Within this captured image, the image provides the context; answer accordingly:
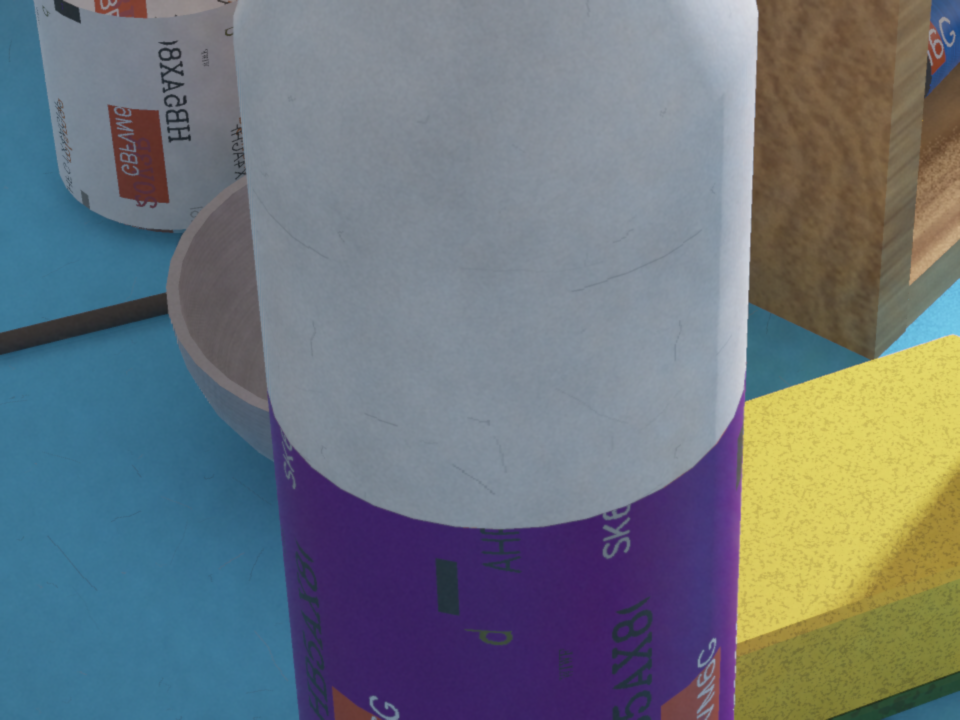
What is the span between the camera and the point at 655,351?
0.534 m

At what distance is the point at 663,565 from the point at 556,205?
92mm

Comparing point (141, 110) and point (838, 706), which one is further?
point (141, 110)

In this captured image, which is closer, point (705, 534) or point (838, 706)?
point (705, 534)

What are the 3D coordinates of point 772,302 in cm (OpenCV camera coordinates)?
(7.6, -1.5, 82.7)

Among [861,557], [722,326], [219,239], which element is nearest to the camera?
[722,326]

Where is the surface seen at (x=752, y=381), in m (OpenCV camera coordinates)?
(0.070, 0.005, 0.810)

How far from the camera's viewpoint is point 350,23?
501 millimetres

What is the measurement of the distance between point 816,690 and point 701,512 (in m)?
0.144

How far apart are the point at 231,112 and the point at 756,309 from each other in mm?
147

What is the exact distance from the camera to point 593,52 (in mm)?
497

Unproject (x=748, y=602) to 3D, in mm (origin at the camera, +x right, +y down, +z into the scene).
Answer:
(59, 53, 694)

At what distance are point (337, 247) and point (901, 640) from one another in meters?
0.234

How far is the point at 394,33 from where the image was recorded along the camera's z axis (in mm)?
497

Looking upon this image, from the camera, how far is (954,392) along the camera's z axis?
744 millimetres

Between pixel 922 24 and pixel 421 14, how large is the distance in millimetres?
286

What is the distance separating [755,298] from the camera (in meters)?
0.831

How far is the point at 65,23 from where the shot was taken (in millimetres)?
820

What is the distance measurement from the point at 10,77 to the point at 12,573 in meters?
0.205

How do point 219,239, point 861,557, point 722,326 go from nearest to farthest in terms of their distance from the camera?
1. point 722,326
2. point 861,557
3. point 219,239

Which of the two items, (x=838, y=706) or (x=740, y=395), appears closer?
(x=740, y=395)

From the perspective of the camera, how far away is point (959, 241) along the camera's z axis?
82.8 centimetres

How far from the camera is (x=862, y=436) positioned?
733mm
